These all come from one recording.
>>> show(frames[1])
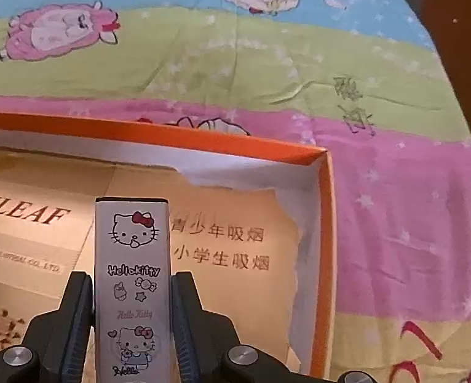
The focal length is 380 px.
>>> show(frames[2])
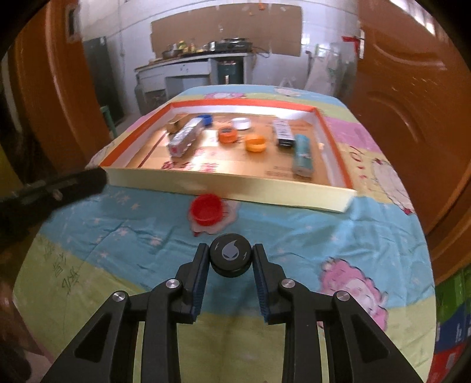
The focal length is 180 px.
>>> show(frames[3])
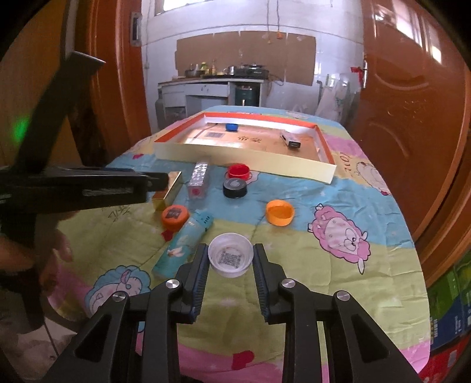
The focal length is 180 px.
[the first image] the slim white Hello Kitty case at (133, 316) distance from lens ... 4 inches.
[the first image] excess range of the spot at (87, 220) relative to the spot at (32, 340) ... 4 inches.
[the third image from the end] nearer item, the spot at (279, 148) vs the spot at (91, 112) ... The spot at (279, 148).
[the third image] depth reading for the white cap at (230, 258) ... 5 inches.
